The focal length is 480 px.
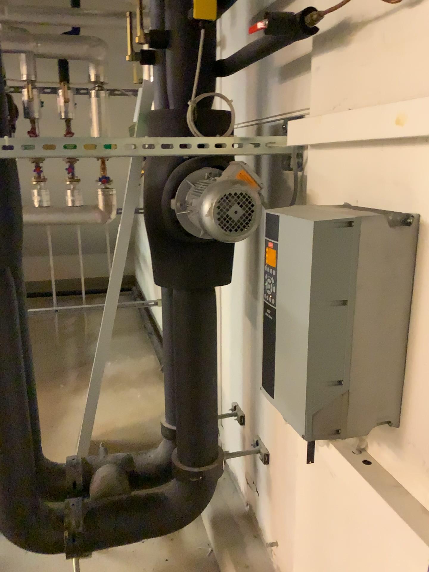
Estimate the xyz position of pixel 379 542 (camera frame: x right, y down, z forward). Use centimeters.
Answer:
(35, 56, 101)

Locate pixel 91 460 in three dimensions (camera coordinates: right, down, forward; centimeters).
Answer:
(-51, 76, 199)

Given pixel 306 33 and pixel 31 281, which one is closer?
pixel 306 33

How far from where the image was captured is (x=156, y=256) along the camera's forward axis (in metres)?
1.50

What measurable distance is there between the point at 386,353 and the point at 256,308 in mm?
791

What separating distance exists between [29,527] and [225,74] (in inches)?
62.7

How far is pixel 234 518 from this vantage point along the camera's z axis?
2010mm

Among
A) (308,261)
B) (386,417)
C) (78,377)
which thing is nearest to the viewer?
(308,261)

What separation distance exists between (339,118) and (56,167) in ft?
12.9

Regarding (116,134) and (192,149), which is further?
(116,134)

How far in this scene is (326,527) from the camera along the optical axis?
1237mm

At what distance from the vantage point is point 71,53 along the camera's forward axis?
2662 mm

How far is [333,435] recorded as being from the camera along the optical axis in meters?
0.90

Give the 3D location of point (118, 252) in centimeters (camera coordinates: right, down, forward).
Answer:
(-46, -13, 231)

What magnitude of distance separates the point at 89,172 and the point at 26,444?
3465 millimetres

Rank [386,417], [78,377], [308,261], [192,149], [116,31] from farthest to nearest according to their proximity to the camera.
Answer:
[78,377] → [116,31] → [192,149] → [386,417] → [308,261]

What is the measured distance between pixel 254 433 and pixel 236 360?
1.03ft

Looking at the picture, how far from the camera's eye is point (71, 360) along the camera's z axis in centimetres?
387

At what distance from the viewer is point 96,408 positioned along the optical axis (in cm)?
311

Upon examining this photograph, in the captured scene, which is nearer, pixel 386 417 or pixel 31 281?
pixel 386 417

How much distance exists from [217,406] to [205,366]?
2.00 feet

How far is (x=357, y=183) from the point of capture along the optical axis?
1.00 m

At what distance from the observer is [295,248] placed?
34.2 inches
